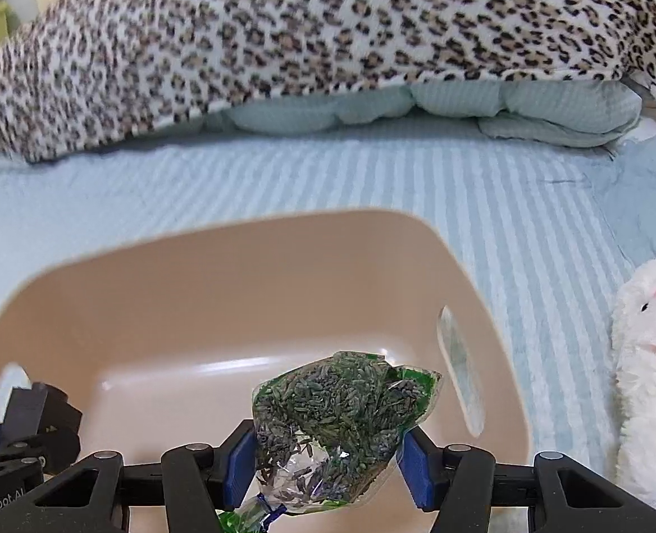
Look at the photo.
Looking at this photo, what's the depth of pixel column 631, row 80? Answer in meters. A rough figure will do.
around 0.50 m

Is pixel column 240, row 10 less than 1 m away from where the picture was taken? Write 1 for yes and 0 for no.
1

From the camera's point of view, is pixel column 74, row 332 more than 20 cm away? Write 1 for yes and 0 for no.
1

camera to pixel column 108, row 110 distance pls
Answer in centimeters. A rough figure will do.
around 61 cm

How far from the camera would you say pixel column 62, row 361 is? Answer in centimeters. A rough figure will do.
around 27 cm

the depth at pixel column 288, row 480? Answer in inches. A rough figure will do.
around 4 in

